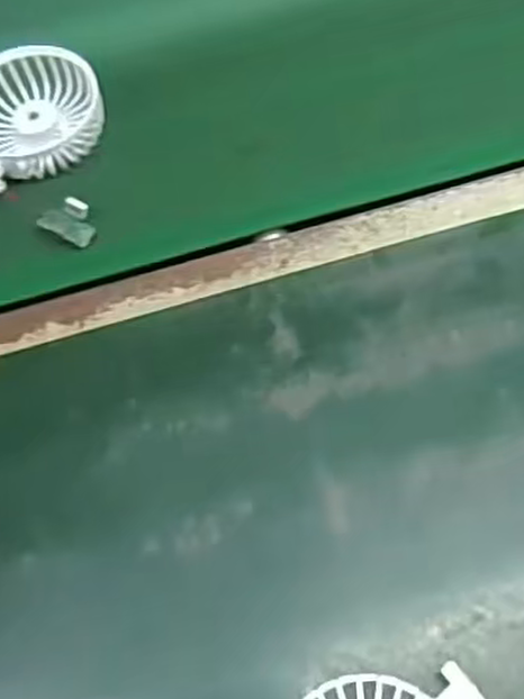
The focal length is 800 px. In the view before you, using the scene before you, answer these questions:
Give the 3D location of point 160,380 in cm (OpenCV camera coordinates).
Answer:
(-5.4, 1.7, 44.2)

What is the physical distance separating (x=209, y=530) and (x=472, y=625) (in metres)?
0.134

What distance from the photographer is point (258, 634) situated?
384 millimetres

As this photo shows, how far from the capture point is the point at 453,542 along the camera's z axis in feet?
1.275

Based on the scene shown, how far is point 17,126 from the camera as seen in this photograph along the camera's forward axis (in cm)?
51.6

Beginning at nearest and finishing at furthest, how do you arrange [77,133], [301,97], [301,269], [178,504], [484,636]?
[484,636] → [178,504] → [301,269] → [77,133] → [301,97]

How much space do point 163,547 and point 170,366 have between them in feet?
0.324

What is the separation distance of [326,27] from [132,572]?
603 millimetres

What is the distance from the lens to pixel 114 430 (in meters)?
0.430

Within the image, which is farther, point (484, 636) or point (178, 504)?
point (178, 504)

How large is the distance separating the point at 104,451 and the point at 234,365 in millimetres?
82

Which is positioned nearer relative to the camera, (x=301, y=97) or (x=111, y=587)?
(x=111, y=587)

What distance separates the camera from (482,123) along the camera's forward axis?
2.627ft

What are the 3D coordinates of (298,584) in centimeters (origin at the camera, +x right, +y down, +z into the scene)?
(1.8, 11.4, 38.9)

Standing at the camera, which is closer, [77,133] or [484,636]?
[484,636]

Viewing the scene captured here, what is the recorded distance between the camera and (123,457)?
1.384 feet

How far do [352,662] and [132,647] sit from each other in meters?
0.104

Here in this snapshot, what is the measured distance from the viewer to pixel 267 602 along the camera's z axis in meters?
0.388

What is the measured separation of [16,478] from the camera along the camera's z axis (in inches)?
16.61

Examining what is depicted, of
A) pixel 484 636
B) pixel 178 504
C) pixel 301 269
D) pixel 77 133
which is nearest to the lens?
pixel 484 636

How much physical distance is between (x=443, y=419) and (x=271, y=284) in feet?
0.408

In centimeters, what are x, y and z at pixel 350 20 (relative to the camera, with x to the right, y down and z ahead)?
(8.9, -32.8, 79.5)

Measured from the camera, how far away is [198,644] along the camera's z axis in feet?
1.261
